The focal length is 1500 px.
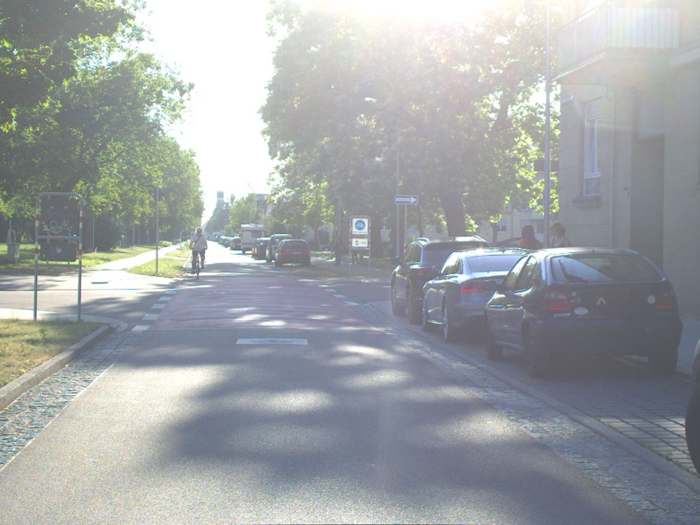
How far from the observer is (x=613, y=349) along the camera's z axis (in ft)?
51.9

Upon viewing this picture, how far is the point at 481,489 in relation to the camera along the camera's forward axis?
9.06 metres

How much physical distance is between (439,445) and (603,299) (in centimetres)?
517

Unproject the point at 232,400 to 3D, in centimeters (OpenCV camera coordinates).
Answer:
(-105, 123, 1340)

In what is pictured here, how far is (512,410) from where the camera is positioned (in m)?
13.6

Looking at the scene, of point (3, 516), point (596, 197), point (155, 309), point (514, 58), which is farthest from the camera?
point (514, 58)

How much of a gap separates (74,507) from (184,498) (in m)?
0.64

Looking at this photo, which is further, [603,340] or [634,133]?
[634,133]

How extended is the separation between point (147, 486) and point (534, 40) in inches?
1870

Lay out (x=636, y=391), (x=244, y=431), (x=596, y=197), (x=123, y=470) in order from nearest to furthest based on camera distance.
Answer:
(x=123, y=470) → (x=244, y=431) → (x=636, y=391) → (x=596, y=197)

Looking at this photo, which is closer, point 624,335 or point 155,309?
point 624,335

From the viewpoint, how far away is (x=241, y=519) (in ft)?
26.0

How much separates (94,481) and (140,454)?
3.80 feet

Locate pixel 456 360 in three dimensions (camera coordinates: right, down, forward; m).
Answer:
(1.35, 1.23, 18.94)

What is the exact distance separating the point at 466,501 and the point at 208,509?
4.99 ft

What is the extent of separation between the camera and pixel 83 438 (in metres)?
11.1

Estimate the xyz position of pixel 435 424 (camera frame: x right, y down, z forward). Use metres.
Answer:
(0.70, 1.31, 12.28)

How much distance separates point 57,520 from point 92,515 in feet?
0.63

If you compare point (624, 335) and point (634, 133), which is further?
point (634, 133)

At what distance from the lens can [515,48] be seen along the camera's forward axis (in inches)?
2158

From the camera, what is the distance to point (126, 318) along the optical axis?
2693 centimetres

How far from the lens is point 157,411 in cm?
1267

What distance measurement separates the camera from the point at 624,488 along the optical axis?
9.41 metres
